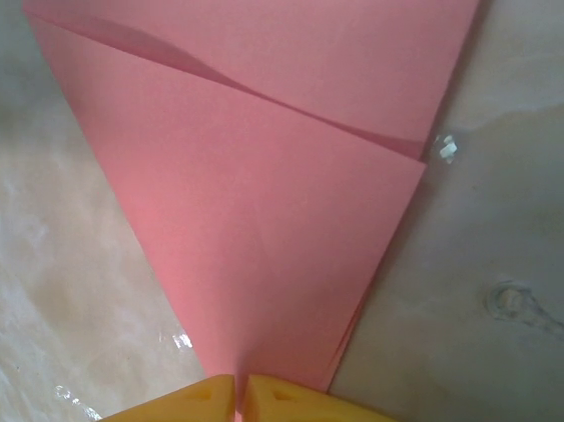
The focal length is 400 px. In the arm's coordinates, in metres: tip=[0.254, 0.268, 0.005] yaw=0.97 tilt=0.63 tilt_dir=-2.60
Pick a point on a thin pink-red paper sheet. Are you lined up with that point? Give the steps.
Thin pink-red paper sheet: pixel (257, 129)
Going straight down, the gripper lands at: (246, 392)
Error right in the image ~ 0.008 m
Error up in the image ~ 0.060 m
Image right, in the arm's axes = (cos(yaw), sin(yaw)) = (cos(0.97), sin(0.97)) = (0.565, 0.825)
Image up, in the arm's axes = (-sin(yaw), cos(yaw)) = (-0.825, 0.565)
Move = error right * image right + error up * image up = 0.008 * (0.565, 0.825) + 0.060 * (-0.825, 0.565) = (-0.045, 0.040) m
New position = tip + move = (0.254, 0.268) + (-0.045, 0.040) = (0.209, 0.308) m
Length of the move = sqrt((-0.045)**2 + 0.040**2) = 0.060 m
Lined up (within 0.02 m)? 0.060 >= 0.02, so no
